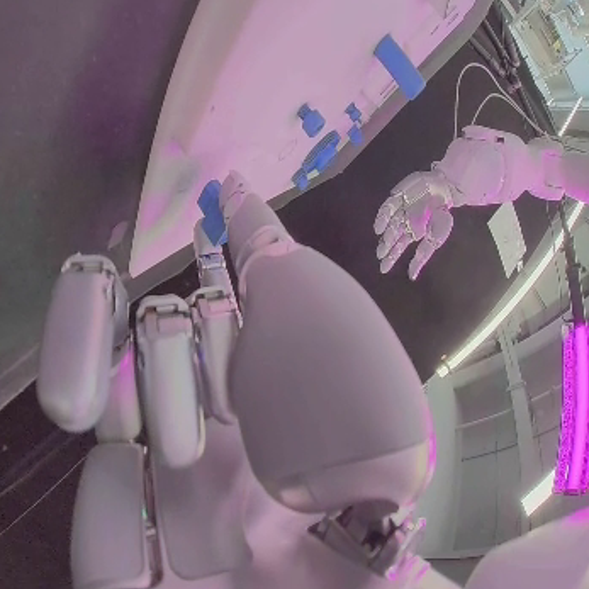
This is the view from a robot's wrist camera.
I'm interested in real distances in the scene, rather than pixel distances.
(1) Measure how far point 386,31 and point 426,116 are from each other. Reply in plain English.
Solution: The estimated distance from point 426,116 to point 386,31 is 78.8 centimeters.
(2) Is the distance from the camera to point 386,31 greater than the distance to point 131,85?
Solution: yes
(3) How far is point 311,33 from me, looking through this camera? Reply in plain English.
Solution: The estimated depth of point 311,33 from the camera is 6.7 centimeters.
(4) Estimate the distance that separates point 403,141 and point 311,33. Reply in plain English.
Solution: The real-world distance between point 403,141 and point 311,33 is approximately 86.0 centimeters.
